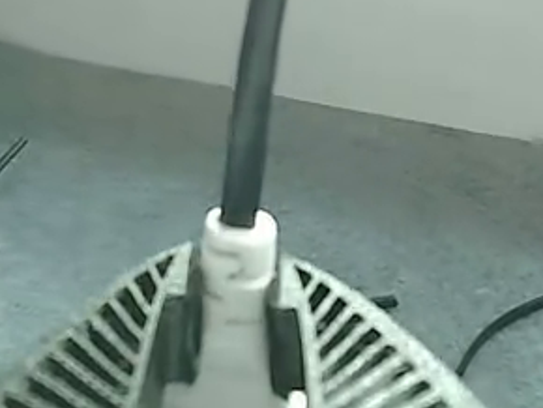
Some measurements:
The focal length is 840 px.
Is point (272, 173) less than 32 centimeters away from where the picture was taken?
no
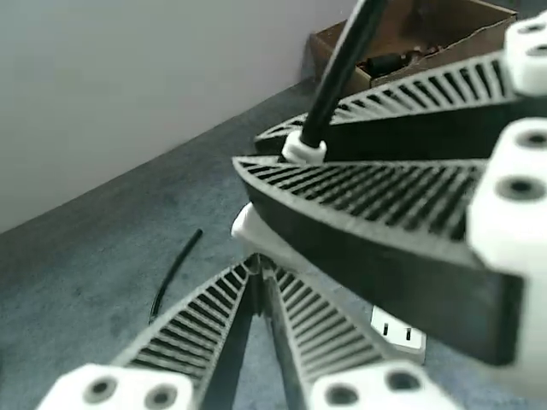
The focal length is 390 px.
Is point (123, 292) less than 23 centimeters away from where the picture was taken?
no
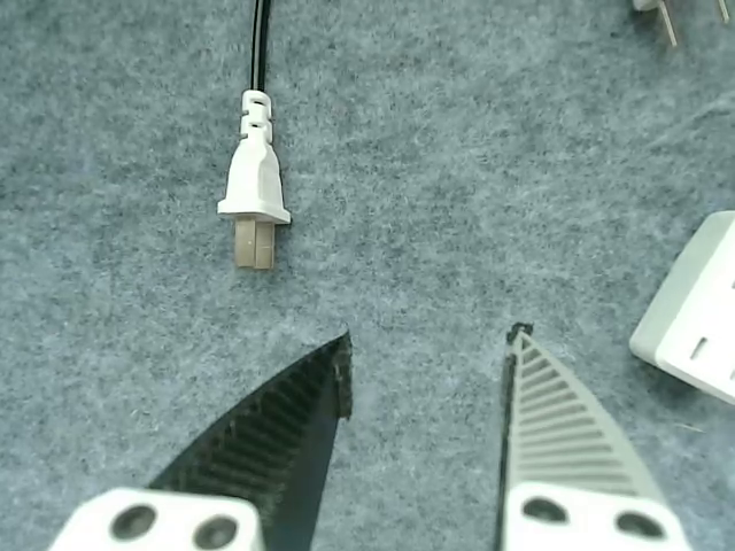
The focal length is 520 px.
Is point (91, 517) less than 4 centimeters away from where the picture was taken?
no
